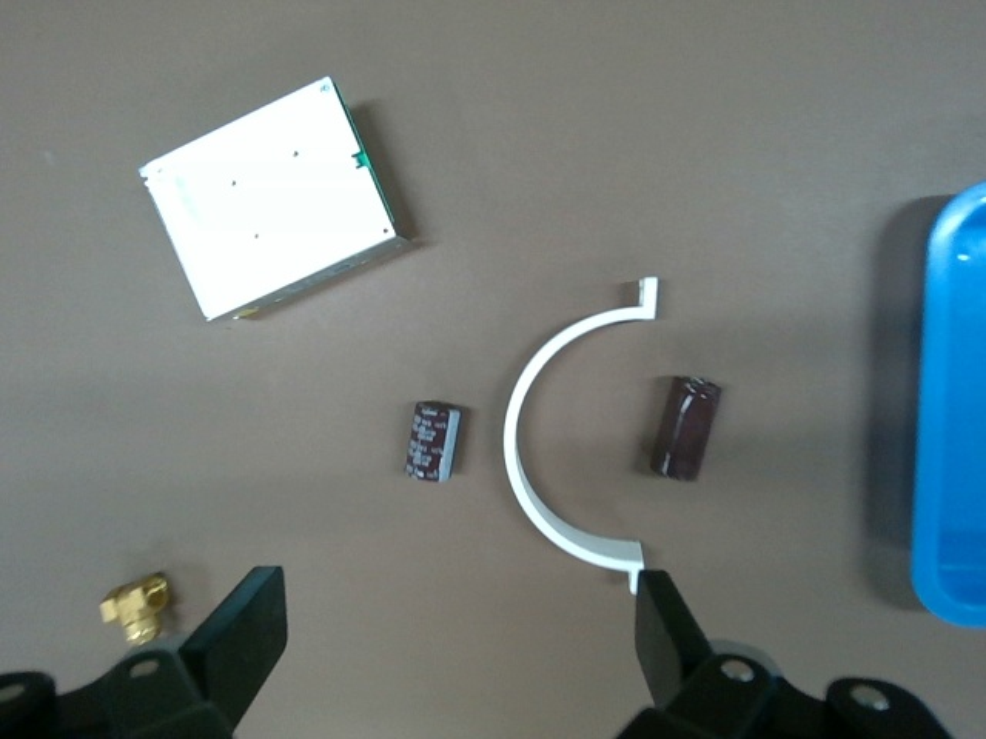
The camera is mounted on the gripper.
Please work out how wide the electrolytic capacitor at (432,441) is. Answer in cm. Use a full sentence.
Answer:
Measured across, the electrolytic capacitor at (432,441) comes to 2.8 centimeters.
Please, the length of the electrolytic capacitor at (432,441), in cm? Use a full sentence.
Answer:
From one end to the other, the electrolytic capacitor at (432,441) is roughly 4.9 centimeters.
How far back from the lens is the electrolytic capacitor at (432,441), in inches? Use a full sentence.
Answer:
The distance between the lens and the electrolytic capacitor at (432,441) is 14.7 inches.
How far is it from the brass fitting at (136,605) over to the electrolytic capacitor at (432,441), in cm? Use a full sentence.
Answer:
Taking depth into account, the brass fitting at (136,605) and the electrolytic capacitor at (432,441) are 24.4 centimeters apart.
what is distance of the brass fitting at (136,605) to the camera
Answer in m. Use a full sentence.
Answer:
Relative to the camera, the brass fitting at (136,605) sits at a depth of 0.410 meters.
